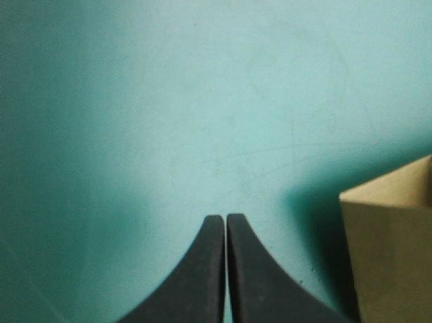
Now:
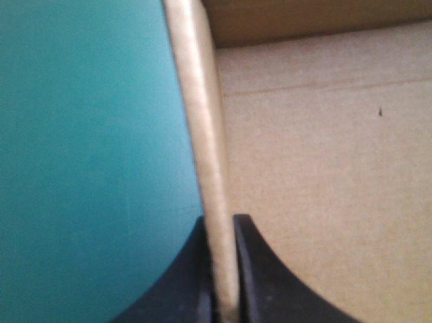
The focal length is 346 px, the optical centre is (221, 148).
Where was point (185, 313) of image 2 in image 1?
on the gripper
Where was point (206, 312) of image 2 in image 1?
on the gripper
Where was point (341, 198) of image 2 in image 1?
out of view
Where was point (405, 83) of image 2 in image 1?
out of view
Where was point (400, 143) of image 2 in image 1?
out of view
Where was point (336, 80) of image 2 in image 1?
out of view
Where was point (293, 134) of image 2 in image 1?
out of view
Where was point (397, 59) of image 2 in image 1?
out of view
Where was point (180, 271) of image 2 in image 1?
on the gripper
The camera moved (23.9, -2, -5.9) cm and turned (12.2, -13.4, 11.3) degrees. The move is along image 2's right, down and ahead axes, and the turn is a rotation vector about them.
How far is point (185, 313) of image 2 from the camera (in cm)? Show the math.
Match in image 1: it moves with the camera, so can't triangulate
Estimated depth ≈ 6.4 cm
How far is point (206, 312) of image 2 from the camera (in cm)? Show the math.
Match in image 1: it moves with the camera, so can't triangulate
Estimated depth ≈ 6.5 cm
